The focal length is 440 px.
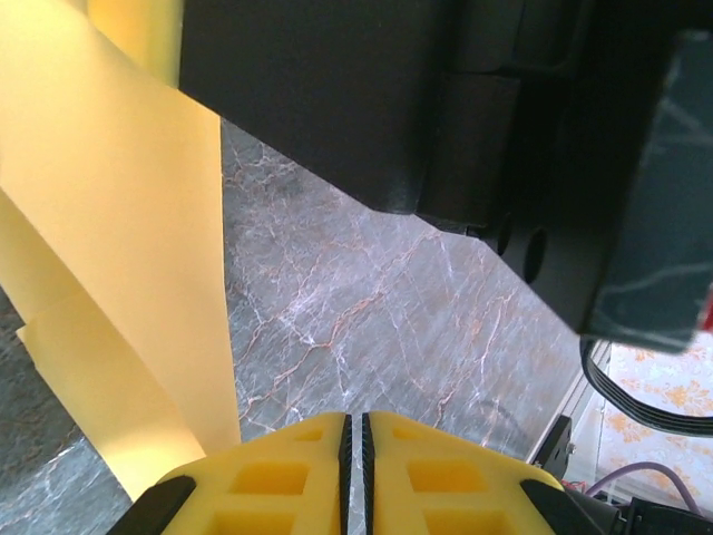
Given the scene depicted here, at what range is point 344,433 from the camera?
0.261ft

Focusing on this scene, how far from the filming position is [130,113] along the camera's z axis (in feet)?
0.28

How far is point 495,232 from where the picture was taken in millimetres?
62

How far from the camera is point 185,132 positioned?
9.6 cm

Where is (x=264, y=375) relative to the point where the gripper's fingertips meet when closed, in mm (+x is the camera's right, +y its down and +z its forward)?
(-26, -4, 34)

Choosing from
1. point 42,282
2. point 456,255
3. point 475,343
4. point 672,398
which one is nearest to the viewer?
point 42,282

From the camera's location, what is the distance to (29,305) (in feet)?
0.26

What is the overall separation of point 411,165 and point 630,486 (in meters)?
0.75

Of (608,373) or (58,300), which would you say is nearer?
(58,300)

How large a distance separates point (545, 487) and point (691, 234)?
1.66 inches

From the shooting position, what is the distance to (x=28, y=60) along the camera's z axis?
0.07 metres

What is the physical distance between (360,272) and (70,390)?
9.2 centimetres

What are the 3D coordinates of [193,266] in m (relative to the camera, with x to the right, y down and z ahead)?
(-0.037, 0.000, 0.103)

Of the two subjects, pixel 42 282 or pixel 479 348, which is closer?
pixel 42 282

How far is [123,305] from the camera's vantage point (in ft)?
0.30

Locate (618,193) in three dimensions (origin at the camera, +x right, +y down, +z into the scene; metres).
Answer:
(0.022, -0.006, 0.036)

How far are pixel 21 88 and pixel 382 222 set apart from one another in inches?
4.28

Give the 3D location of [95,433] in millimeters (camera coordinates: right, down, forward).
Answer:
(-54, 35, 92)

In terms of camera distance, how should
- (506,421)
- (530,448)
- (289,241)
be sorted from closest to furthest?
(289,241)
(506,421)
(530,448)

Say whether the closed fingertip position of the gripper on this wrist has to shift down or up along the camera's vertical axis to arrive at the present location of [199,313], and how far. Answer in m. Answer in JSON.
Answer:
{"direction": "up", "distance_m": 0.024}

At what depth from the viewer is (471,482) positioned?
68 millimetres

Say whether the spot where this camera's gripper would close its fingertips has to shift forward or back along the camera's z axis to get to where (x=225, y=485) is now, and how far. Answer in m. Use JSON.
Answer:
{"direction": "back", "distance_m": 0.031}

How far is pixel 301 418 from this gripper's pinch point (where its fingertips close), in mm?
54

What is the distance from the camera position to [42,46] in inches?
2.94

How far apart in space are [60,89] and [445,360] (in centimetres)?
18.6

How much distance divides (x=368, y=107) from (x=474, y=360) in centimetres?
21.3
